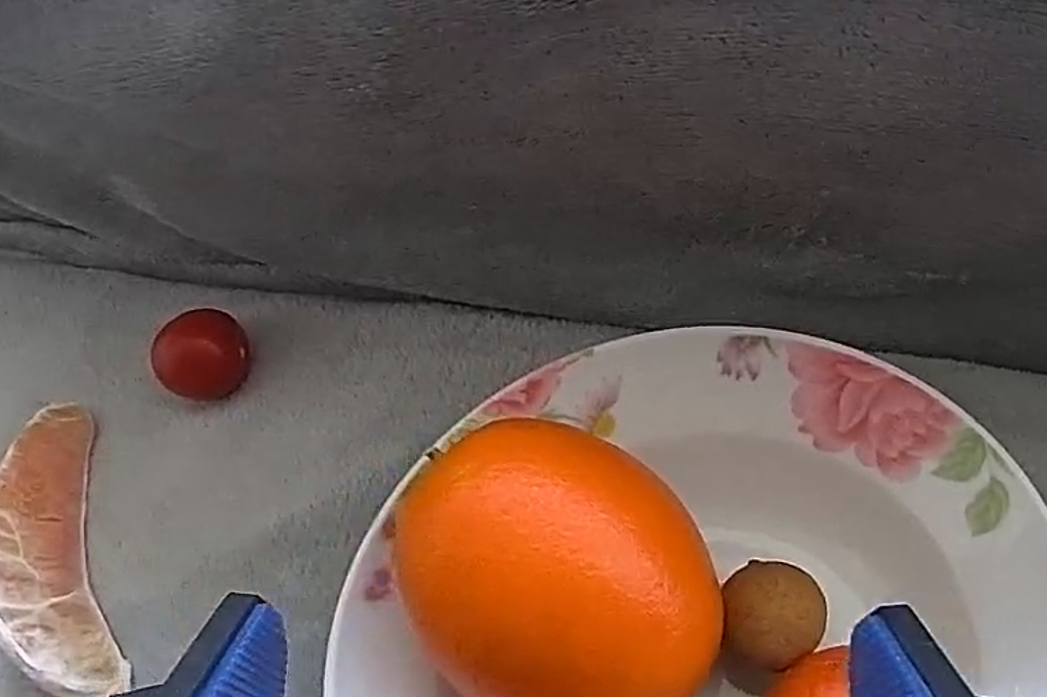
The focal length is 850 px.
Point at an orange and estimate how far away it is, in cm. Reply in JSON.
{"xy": [558, 588], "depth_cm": 15.8}
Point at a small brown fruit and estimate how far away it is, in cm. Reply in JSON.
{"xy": [773, 601], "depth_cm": 18.3}
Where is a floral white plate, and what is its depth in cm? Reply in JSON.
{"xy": [803, 452], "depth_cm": 21.4}
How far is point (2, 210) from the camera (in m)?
0.321
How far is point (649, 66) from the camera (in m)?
0.176
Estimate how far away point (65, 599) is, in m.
0.229
